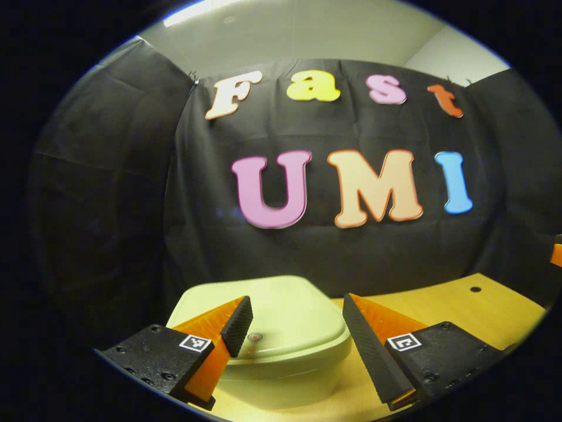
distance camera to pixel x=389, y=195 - 0.578 meters
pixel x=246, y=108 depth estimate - 0.684 meters
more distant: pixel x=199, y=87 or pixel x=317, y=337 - pixel x=199, y=87
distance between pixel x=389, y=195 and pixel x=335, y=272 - 0.368 meters
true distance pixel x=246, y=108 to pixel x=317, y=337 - 0.857 meters
